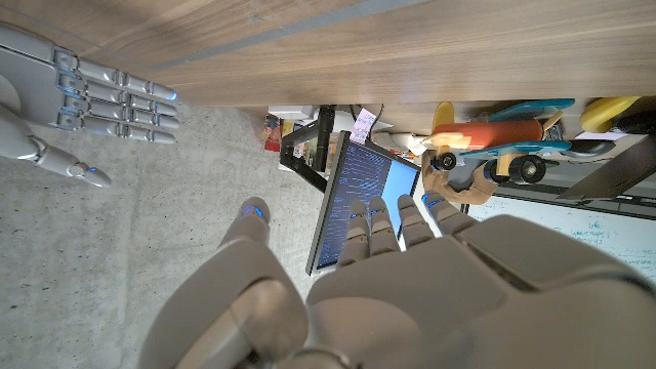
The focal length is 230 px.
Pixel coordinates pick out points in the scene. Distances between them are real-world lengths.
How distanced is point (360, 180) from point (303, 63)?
36.3cm

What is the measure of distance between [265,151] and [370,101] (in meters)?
0.791

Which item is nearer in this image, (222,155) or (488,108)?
(488,108)

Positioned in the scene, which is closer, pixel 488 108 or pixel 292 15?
pixel 292 15

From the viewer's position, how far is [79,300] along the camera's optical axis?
67.5 centimetres

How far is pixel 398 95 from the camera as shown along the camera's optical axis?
1.454ft

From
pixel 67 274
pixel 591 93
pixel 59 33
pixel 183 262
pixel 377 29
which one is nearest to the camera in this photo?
pixel 377 29

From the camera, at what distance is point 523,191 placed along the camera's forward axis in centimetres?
151.3

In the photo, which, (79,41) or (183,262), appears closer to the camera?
(79,41)

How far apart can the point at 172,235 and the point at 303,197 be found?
76.1cm

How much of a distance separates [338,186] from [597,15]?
1.522 feet

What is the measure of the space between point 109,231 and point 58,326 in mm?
262

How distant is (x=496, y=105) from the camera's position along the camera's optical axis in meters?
0.482

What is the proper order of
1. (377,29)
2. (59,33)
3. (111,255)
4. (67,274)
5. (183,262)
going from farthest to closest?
(183,262)
(111,255)
(67,274)
(59,33)
(377,29)

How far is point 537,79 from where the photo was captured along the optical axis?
1.022 feet

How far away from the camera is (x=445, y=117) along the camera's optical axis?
524 mm

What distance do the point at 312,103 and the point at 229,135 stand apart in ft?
1.874

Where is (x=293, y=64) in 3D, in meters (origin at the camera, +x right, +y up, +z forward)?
(-0.061, 0.207, 0.388)

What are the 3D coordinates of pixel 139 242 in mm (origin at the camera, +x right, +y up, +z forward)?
(-652, -147, 783)

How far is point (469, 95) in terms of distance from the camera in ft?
1.285

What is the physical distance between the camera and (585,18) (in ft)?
0.678

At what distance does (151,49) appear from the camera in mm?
436

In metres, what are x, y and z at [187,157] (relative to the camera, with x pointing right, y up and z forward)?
(-0.542, 0.135, 0.868)
